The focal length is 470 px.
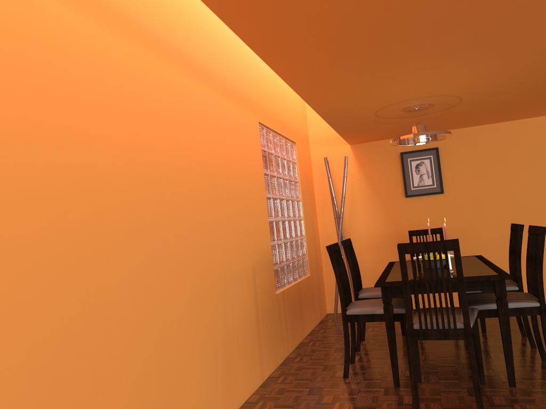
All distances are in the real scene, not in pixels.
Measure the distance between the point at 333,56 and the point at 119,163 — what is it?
3.68 feet

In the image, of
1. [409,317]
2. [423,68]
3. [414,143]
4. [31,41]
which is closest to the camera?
[31,41]

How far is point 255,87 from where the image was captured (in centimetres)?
343

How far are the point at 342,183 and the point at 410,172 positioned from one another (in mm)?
681

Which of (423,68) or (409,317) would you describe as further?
(423,68)

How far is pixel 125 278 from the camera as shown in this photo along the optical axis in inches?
67.1

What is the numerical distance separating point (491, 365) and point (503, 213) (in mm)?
2053

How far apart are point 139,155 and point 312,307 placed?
2849 mm

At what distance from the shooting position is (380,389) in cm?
258

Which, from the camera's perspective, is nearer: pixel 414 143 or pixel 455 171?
pixel 414 143

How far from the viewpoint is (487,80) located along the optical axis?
9.64 ft

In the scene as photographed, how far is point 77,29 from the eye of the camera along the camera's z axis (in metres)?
1.60

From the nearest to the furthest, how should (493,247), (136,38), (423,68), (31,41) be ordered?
(31,41) < (136,38) < (423,68) < (493,247)

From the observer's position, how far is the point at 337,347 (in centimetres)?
355

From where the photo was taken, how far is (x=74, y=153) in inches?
59.9

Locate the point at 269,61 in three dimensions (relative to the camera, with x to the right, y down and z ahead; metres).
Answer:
(-0.02, -0.67, 2.21)

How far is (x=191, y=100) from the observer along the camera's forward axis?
239cm

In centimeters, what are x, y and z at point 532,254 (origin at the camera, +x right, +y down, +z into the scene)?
(150, 29, 273)

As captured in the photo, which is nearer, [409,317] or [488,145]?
[409,317]

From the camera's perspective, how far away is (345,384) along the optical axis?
273 cm

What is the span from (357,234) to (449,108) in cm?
167

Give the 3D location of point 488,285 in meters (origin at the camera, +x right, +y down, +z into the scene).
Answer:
(1.13, 0.42, 2.47)

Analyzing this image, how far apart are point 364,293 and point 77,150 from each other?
7.90 ft
